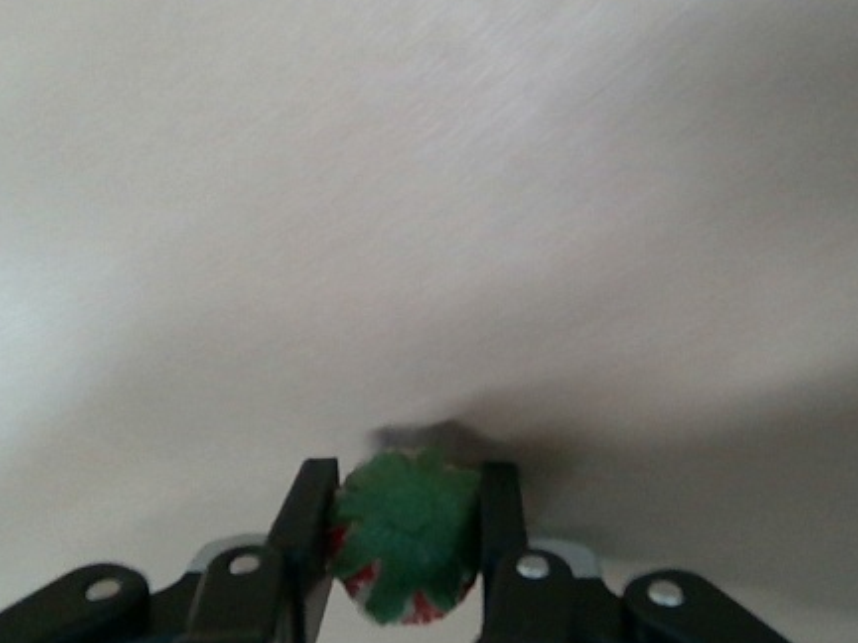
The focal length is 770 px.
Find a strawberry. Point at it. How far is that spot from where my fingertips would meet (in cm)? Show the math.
Where the fingertips would meet: at (413, 507), depth ≈ 16.4 cm
Strawberry: at (408, 534), depth ≈ 13.2 cm
Forward = object depth - fingertip depth = 13.2 - 16.4 = -3.2 cm
Right of the fingertips ≈ 0.1 cm
Down from the fingertips ≈ -0.7 cm
Distance = √(forward² + right² + down²) = √((-3.2)² + 0.1² + (-0.7)²) = 3.3 cm
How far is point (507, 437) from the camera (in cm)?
15.4
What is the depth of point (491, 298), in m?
0.15
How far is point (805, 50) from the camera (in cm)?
11.6
